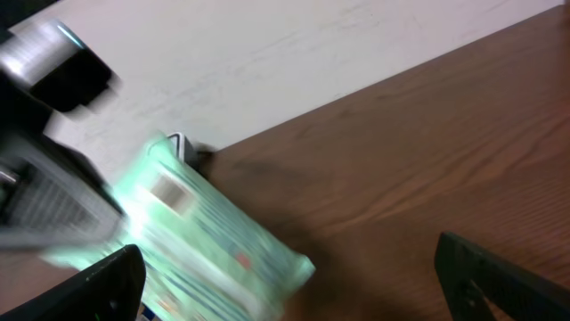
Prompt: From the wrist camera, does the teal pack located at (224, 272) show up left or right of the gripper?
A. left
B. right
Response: A

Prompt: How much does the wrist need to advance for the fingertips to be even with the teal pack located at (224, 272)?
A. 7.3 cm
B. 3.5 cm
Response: B

